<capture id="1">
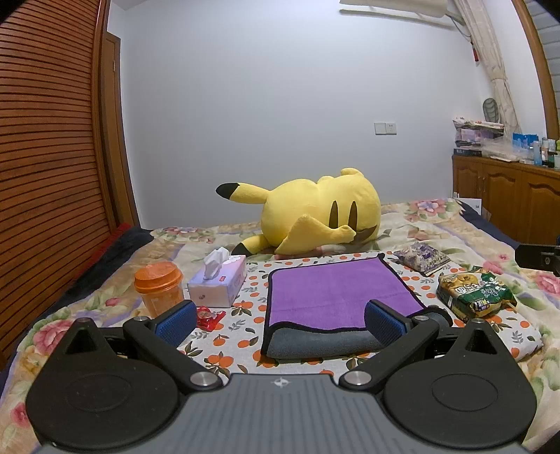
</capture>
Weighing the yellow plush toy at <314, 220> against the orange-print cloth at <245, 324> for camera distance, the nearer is the orange-print cloth.
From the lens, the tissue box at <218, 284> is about fifty-one centimetres away.
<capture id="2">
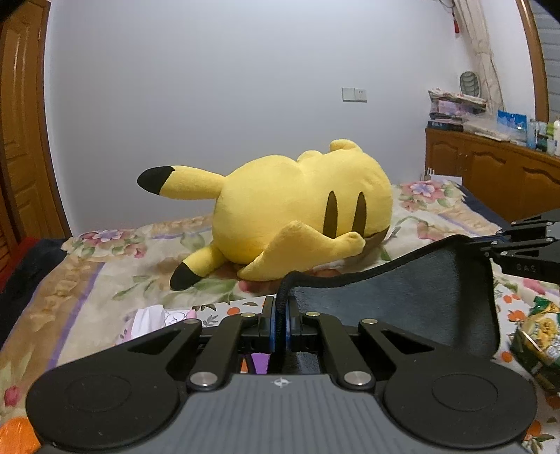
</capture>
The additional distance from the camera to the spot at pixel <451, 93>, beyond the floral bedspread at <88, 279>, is seventy-eight centimetres.
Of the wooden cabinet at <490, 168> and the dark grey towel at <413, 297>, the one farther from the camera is the wooden cabinet.
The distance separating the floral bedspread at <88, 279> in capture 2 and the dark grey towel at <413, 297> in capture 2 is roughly sixty-three centimetres.
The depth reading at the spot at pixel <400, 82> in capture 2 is one hundred forty-two centimetres.
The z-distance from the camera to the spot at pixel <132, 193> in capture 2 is one hundred forty-one centimetres.
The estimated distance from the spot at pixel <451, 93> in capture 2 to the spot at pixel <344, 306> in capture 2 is one hundred eighty-six centimetres.
